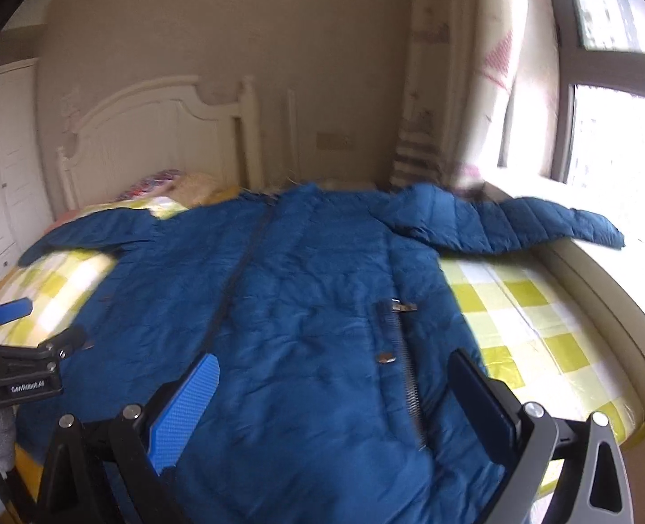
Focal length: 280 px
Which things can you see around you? I can see a blue quilted jacket, a bed with a yellow-and-white checked cover, a white headboard, a curtain, a window and black gripper parts.
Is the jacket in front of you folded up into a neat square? No, it is spread out with its sleeves extended.
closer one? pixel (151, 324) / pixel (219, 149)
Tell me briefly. Pixel (151, 324) is nearer.
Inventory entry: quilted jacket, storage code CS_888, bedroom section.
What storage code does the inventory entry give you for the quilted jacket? The storage code is CS_888.
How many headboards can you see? There is one headboard in view.
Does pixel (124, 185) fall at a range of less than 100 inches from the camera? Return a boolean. true
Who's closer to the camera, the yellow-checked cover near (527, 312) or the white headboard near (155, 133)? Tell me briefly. I'd say the yellow-checked cover.
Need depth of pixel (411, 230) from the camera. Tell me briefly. About 17.1 inches from the camera.
